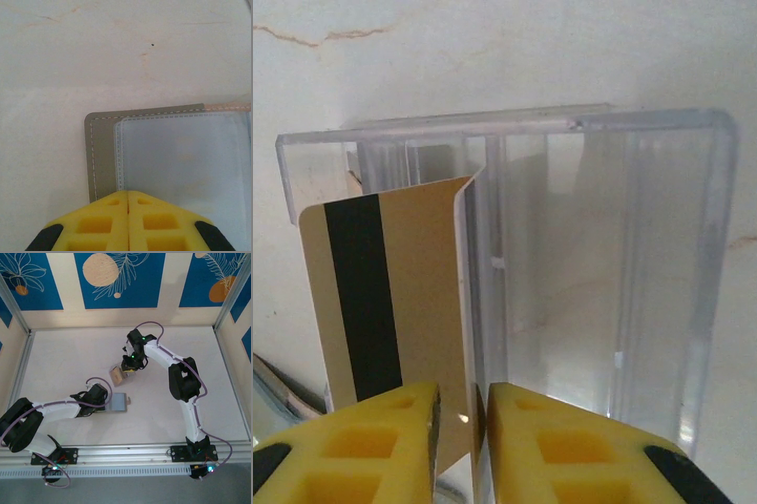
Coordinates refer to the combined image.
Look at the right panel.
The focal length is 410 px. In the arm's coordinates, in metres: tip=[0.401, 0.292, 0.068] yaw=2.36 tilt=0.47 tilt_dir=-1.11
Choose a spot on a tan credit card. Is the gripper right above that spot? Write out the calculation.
Tan credit card: at (389, 294)
Going straight down, the gripper lands at: (531, 309)
Gap right in the image ≈ -0.023 m
Gap up in the image ≈ 0.020 m
Image right, in the arm's axes = (cos(yaw), sin(yaw)) = (cos(2.36), sin(2.36)) = (-0.710, 0.704)
Image up, in the arm's axes = (-sin(yaw), cos(yaw)) = (-0.704, -0.710)
Move = gap right × image right + gap up × image up = -0.023 × (-0.710, 0.704) + 0.020 × (-0.704, -0.710) = (0.002, -0.030) m
New position = tip + move = (0.401, 0.292) + (0.002, -0.030) = (0.403, 0.262) m
Length of the move = √(0.002² + (-0.030)²) = 0.030 m
Lined up (within 0.02 m)? 0.030 ≥ 0.02, so no
